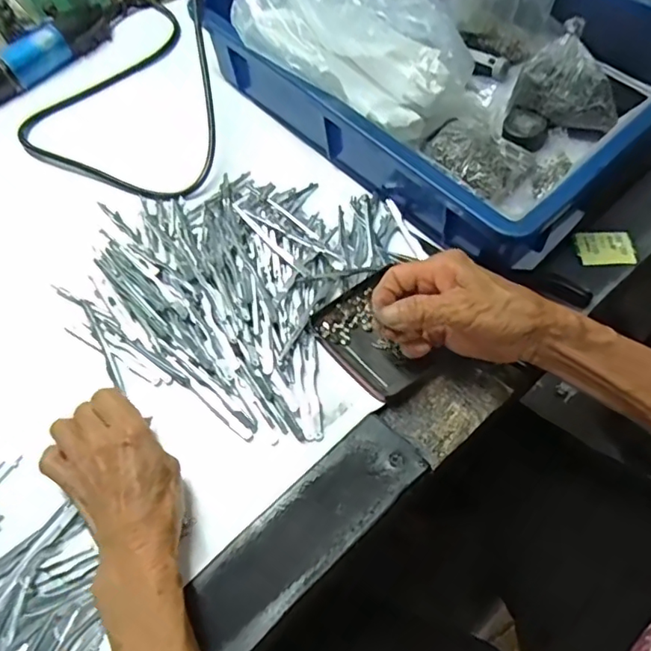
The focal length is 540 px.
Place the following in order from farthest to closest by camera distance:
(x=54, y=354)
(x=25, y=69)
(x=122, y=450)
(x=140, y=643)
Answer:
(x=25, y=69) > (x=54, y=354) > (x=122, y=450) > (x=140, y=643)

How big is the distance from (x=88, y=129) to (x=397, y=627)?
597 millimetres

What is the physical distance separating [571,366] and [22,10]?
0.76 m

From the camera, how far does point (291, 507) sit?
344mm

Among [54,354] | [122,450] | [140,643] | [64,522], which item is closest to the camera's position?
[140,643]

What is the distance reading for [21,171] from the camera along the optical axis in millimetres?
594

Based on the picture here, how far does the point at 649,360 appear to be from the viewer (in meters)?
0.34

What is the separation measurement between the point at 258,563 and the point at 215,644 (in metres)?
0.05

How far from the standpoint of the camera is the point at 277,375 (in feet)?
1.33

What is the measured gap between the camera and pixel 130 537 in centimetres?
30.0

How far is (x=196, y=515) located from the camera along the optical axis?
0.36 metres

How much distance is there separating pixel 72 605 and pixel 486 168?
1.499 feet

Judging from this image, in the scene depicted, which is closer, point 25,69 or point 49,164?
point 49,164

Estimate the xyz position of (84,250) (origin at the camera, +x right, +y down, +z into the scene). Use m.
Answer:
(-0.220, -0.067, 0.510)

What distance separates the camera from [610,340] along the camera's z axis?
338mm

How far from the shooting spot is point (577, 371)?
354mm

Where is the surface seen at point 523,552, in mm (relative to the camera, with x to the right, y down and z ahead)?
(200, 230, 527)

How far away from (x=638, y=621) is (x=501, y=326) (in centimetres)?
35.1

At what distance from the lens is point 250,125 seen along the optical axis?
0.62 metres

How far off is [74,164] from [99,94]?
9.4 cm

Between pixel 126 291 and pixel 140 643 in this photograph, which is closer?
pixel 140 643

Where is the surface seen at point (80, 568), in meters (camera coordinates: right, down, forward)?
(-0.158, 0.157, 0.338)

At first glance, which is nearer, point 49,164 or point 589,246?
point 589,246
